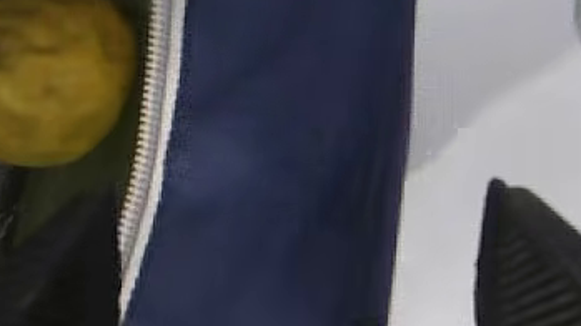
Prompt: Looking at this frame, how far are the fingertips from the yellow pear at (22, 52)?
Response: 128 mm

